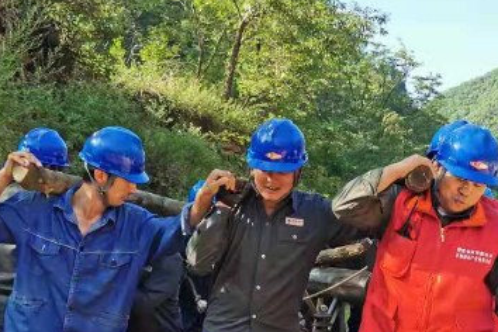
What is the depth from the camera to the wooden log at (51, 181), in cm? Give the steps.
Opposite edges: (13, 170), (80, 183)
True span across the view ≈ 33.4 cm
Span in pixels = sqrt((80 - 13)^2 + (183 - 170)^2) = 68 px
Focal length ≈ 750 px
Depth = focal length * true span / span in pixels = 750 * 33.4 / 68 = 368.4 cm
